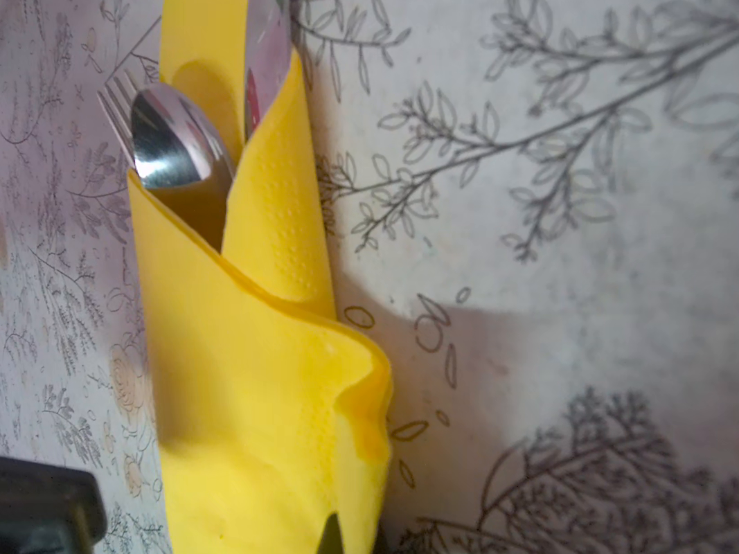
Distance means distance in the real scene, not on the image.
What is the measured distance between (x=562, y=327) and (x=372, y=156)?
0.043 m

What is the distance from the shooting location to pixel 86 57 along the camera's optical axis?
6.89 inches

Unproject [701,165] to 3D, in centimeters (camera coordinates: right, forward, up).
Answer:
(3.7, 5.4, 1.2)

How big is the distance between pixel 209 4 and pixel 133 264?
0.305 ft

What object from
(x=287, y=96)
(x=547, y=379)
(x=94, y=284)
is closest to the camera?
(x=547, y=379)

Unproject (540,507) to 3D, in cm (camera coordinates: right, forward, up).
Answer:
(2.6, 7.1, -3.3)

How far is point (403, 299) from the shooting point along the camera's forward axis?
85 mm

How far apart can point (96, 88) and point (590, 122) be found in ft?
0.584

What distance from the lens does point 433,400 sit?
0.272 feet

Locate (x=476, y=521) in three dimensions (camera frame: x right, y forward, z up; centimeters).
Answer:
(1.8, 7.9, -3.9)

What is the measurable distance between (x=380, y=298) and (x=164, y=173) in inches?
2.40

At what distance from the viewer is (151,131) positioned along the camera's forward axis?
10.6cm

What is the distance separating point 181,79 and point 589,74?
0.102 m

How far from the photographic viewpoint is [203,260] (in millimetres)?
103

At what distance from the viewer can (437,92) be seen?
75 millimetres

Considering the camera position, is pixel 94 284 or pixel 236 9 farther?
pixel 94 284

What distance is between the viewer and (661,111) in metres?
0.056

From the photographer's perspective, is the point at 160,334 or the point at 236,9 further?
the point at 160,334

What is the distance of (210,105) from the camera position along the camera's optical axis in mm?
115

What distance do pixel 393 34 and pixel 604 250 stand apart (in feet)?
0.158

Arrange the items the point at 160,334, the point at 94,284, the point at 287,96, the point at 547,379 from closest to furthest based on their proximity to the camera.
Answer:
the point at 547,379, the point at 287,96, the point at 160,334, the point at 94,284

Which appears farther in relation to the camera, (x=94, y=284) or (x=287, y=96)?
(x=94, y=284)

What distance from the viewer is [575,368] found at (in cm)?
6.6
